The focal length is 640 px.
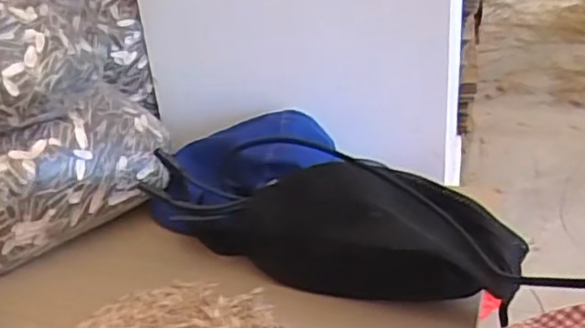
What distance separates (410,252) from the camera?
0.550 m

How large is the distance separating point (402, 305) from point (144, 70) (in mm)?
437

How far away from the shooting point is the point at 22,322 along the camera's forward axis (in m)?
0.584

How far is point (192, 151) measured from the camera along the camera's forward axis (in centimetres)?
73.2

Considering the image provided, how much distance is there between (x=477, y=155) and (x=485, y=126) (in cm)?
20.9

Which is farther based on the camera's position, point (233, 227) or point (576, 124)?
point (576, 124)

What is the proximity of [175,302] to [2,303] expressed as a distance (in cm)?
17.0

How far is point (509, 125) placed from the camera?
6.431 ft

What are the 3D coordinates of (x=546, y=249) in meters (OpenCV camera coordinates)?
(0.545, 0.185, 1.393)

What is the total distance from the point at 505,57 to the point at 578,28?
0.435m

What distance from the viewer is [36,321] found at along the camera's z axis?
590mm

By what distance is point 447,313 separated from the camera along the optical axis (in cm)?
54.9

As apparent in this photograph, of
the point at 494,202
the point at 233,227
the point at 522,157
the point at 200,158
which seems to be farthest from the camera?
the point at 522,157

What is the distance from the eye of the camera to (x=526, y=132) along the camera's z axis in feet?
6.285

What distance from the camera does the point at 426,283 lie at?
551 millimetres

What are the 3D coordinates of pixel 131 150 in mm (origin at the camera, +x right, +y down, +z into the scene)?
(-170, -15, 668)

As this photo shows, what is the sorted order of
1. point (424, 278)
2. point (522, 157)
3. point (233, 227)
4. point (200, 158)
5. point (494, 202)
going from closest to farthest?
1. point (424, 278)
2. point (233, 227)
3. point (200, 158)
4. point (494, 202)
5. point (522, 157)

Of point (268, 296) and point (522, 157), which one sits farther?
point (522, 157)

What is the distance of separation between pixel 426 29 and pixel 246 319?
39.17 inches

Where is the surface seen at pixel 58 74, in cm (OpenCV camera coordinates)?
(-22.4, -8.6, 60.1)

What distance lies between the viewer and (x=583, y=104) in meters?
2.027

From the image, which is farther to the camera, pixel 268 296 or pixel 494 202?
pixel 494 202

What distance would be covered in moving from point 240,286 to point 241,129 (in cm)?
20.3
